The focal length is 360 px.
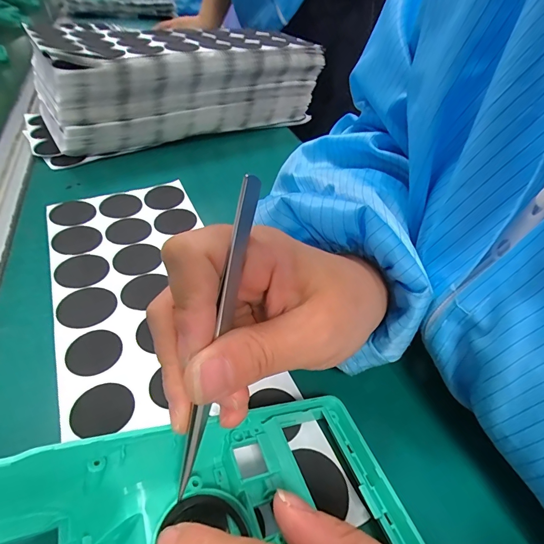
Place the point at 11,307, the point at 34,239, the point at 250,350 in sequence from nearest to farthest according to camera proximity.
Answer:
1. the point at 250,350
2. the point at 11,307
3. the point at 34,239

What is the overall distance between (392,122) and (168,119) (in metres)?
0.249

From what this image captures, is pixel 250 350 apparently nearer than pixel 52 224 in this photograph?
Yes

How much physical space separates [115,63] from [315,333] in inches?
12.72

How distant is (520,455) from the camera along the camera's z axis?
0.142 metres

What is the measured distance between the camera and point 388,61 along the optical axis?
245mm

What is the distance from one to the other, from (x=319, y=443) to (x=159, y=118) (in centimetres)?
35.0

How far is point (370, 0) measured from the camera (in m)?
0.701

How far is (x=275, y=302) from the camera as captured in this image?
14.3 cm

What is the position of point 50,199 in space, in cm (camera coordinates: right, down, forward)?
(-18.8, -6.2, 30.9)

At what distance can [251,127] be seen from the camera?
0.466m

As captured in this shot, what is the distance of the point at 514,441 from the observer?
143 mm

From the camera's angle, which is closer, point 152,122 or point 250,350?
point 250,350

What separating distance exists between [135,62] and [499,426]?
38.8 cm

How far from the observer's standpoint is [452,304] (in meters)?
0.155

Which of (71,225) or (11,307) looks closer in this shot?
(11,307)

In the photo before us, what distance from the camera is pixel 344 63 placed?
754 millimetres

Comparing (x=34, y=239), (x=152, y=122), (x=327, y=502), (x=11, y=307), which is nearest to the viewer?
(x=327, y=502)

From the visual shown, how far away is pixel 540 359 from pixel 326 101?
759mm

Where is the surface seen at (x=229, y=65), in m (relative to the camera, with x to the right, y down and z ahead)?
(-0.046, -0.221, 0.389)

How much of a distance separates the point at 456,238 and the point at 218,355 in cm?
11.4

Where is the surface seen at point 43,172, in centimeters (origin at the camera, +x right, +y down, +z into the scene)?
(-22.2, -9.7, 35.3)

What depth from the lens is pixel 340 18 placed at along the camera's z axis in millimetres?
721
